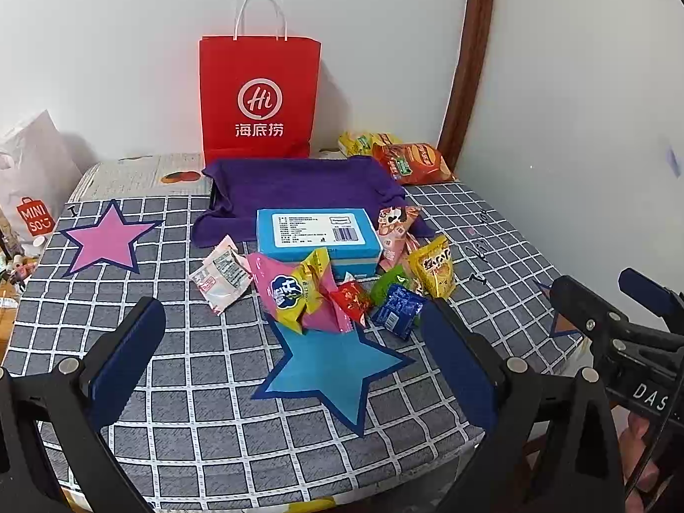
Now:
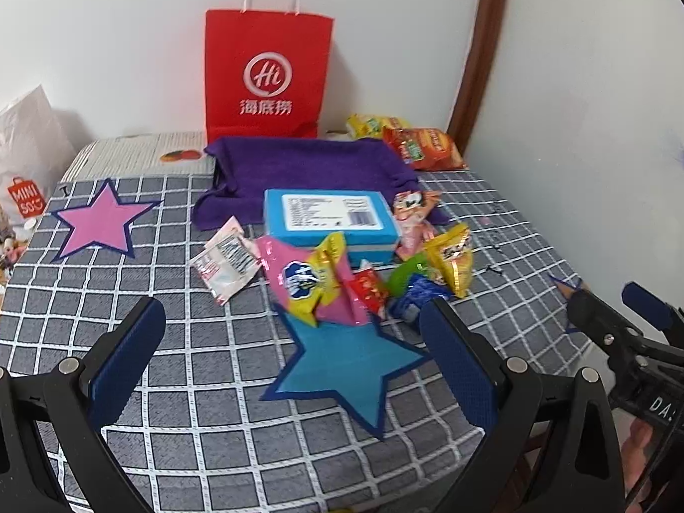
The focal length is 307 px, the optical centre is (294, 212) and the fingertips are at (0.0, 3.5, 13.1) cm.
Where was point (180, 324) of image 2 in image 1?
[181, 332]
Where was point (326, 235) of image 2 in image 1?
[311, 251]
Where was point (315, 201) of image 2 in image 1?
[302, 219]
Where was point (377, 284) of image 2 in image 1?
[358, 294]
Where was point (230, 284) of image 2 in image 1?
[225, 297]
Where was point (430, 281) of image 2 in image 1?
[408, 291]
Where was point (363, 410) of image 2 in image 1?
[345, 408]
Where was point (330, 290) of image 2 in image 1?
[313, 300]
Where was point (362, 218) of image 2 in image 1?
[346, 234]
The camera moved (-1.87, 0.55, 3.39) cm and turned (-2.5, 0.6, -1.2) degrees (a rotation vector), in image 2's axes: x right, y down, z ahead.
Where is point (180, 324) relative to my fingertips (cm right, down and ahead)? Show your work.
In image 1: (181, 332)
Lens distortion: too large to triangulate
Depth by eye ≈ 28.1 cm
Right of the camera ≈ -11.5 cm
Down from the camera ≈ 11.4 cm
Offset = (right, down, depth) - fingertips = (-11.5, 11.4, 28.1) - (0.0, 3.5, 13.1) = (-11.5, 7.9, 15.0) cm
Between the fingers? no
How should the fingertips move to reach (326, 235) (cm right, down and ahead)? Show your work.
In image 1: (311, 251)
Lens distortion: small
With the camera's turn undone = (311, 251) rotated by (2.5, -0.6, 1.2) degrees = (307, 238)
Disparity in x = 307 - 326 = -19 px
Pixels from centre = 307 - 294 = 13 px
Depth = (focal length × move right - pixels from centre × move ahead) / disparity = (307 × (-1.87) - 13 × 3.39) / (-19) = (-574.09 - 44.07) / (-19) = -618.16 / (-19) = 32.5 cm
Right of the camera = (x - centre x) × depth / focal length = (326 - 294) × 32.5 / 307 = 3.4 cm
Down from the camera = (y - centre y) × depth / focal length = (235 - 212) × 32.5 / 307 = 2.4 cm
Offset = (right, down, depth) - fingertips = (3.4, 2.4, 32.5) - (0.0, 3.5, 13.1) = (3.4, -1.1, 19.4) cm
Between the fingers? no
